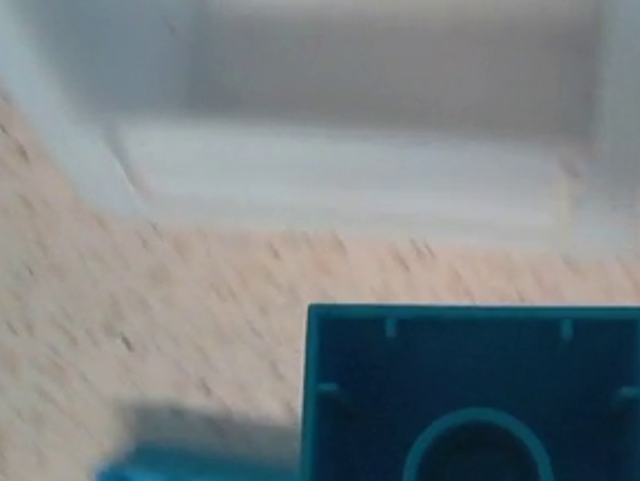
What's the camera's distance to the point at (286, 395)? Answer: 9 in
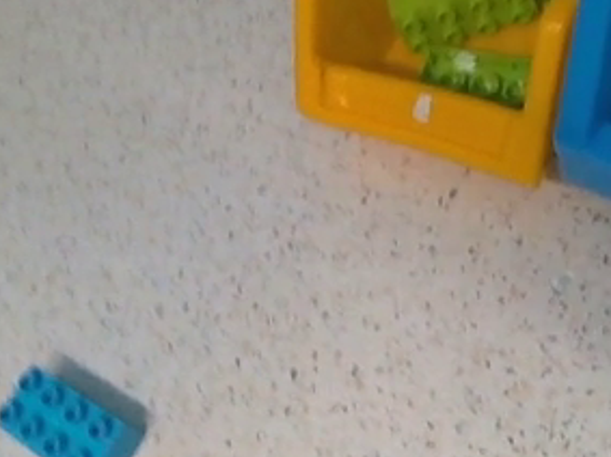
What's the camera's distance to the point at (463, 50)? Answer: 15 in
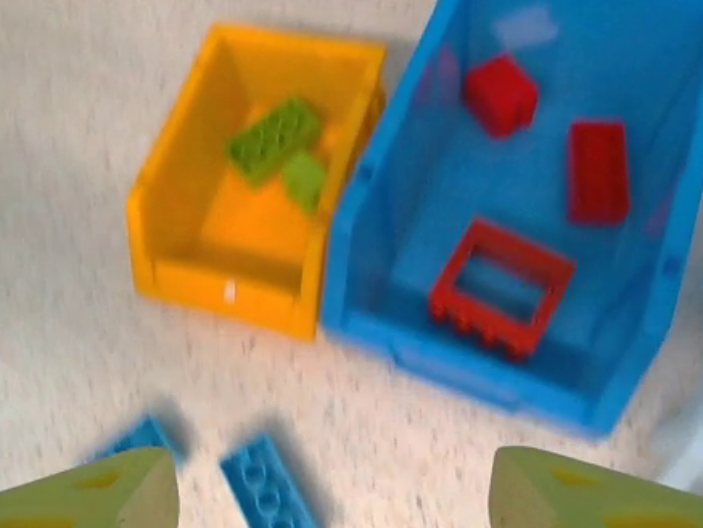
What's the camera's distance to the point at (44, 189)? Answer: 18 in
